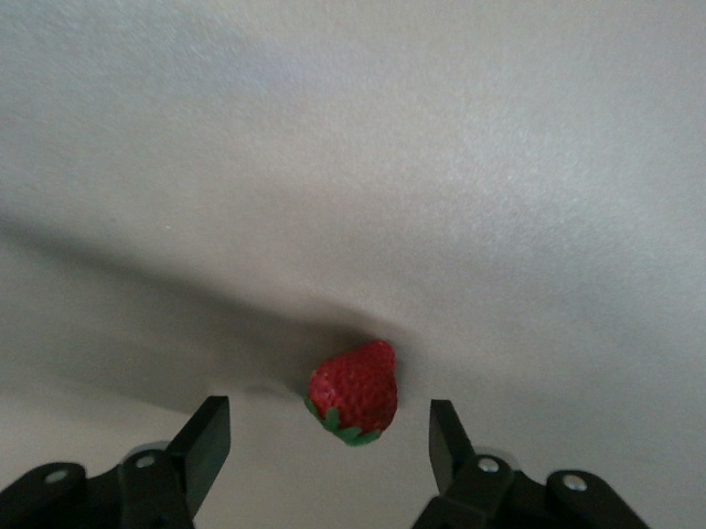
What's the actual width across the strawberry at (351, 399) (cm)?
My estimate is 3.0 centimetres.
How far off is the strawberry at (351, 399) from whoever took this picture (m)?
The camera is 0.138 metres from the strawberry at (351, 399).
